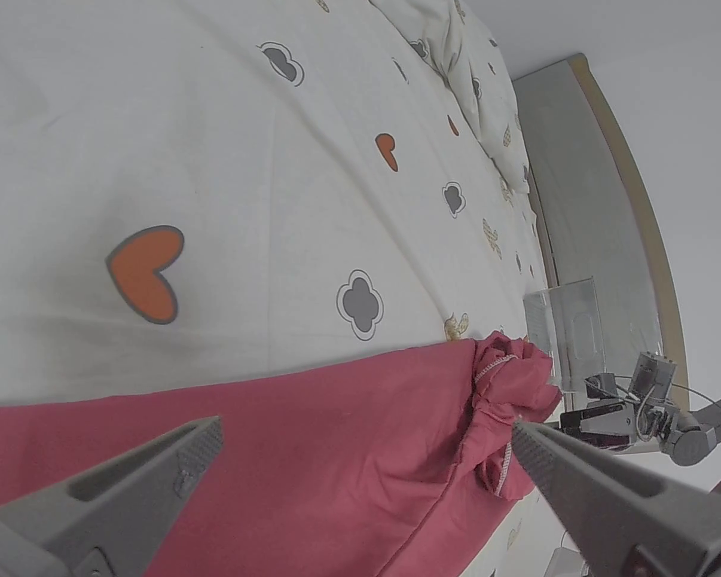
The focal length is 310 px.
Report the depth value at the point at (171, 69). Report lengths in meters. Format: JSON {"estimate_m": 0.132}
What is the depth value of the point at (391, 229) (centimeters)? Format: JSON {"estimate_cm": 26.8}
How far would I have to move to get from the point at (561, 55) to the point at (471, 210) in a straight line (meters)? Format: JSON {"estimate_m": 1.197}
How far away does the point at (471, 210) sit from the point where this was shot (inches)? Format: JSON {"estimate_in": 17.9}
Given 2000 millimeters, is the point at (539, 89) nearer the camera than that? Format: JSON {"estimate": true}
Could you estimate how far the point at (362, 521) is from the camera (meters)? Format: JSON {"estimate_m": 0.160}
